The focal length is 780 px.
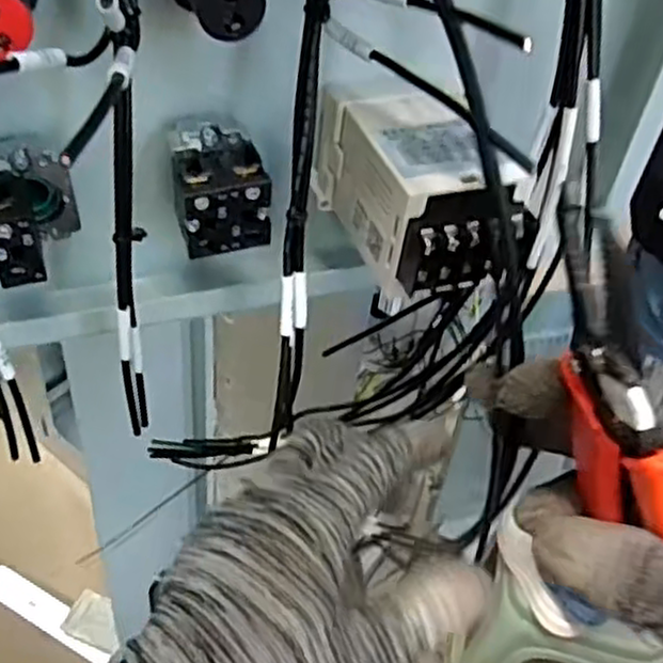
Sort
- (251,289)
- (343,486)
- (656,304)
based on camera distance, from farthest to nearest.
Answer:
1. (656,304)
2. (251,289)
3. (343,486)

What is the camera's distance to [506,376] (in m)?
0.267

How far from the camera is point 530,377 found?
0.261 m

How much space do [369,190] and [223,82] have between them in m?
0.065

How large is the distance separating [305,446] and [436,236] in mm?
91

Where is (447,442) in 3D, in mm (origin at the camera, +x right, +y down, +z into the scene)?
(42, 41, 300)

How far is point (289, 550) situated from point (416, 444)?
67mm

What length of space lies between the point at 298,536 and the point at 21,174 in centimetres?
15.0

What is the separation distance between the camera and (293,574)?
242mm

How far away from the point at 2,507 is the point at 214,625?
1.991 metres

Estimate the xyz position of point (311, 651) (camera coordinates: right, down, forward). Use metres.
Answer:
(-0.007, 0.095, 0.237)

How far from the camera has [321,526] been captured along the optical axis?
0.251 m

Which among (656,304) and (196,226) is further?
(656,304)

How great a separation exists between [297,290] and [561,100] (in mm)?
115

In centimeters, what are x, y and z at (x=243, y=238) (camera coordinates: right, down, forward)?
(-3.2, -3.3, 27.5)

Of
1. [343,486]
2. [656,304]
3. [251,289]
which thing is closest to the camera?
[343,486]

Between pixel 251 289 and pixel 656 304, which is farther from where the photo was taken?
pixel 656 304

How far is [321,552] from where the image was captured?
0.247 meters

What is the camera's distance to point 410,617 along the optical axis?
10.00 inches

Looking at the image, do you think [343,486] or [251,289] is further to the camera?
[251,289]

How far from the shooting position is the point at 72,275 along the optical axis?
31.4cm

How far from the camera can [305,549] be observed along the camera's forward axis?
245 millimetres

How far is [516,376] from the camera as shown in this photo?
264 mm
